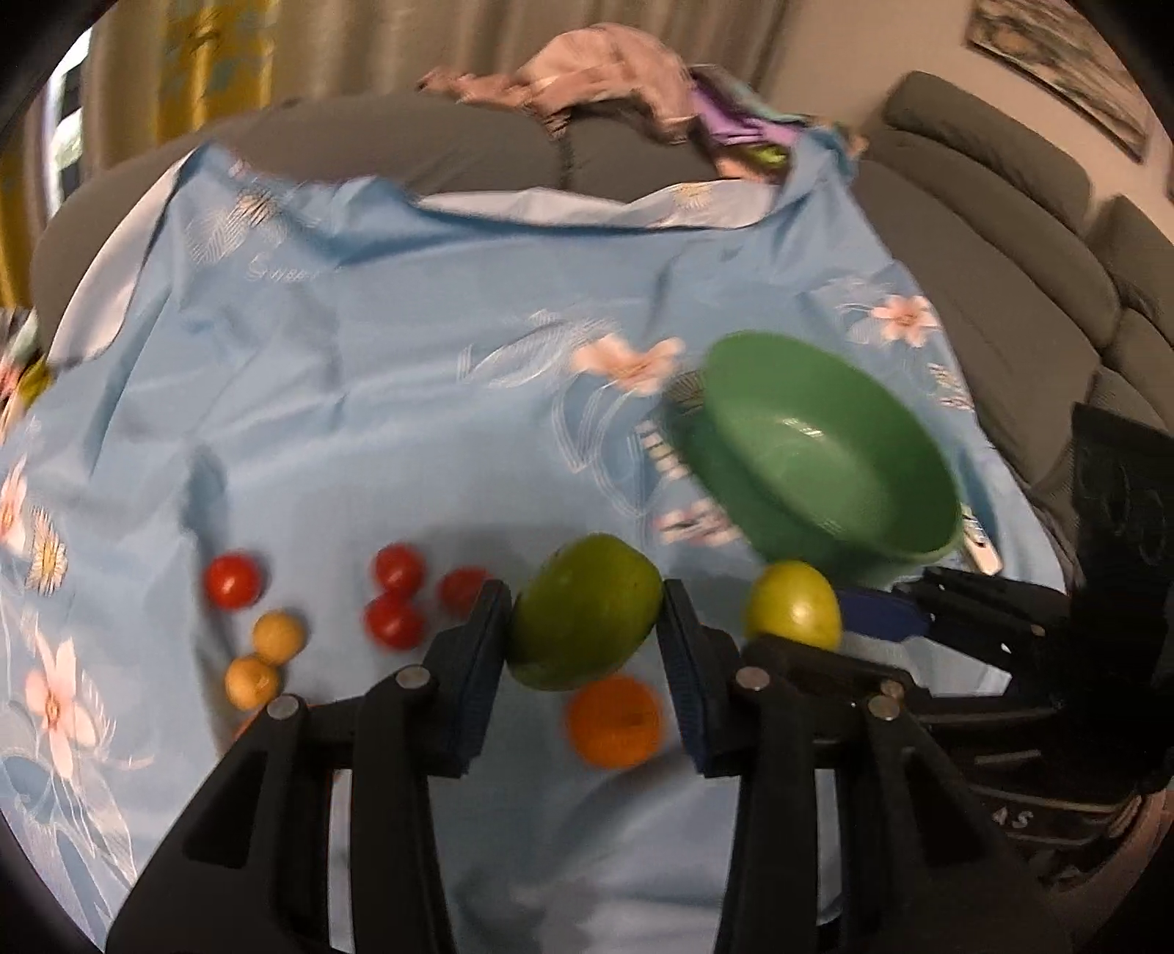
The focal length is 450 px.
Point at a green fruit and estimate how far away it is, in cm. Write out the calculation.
Location: (588, 607)
Edge pixels: (532, 580), (630, 656)
Size in the image = √((630 - 532)² + (656 - 580)²) = 124 px
Actual size ≈ 3.0 cm
Distance = focal length × actual size / size in the image = 450 × 3.0 / 124 = 10.9 cm
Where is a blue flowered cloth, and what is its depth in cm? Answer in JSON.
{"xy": [328, 372], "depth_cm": 26.0}
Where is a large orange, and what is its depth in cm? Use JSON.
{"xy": [613, 717], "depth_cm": 16.0}
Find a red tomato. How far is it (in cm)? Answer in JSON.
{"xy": [234, 574], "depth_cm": 16.7}
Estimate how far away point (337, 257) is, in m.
0.40
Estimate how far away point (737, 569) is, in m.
0.22
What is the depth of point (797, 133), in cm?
51.4
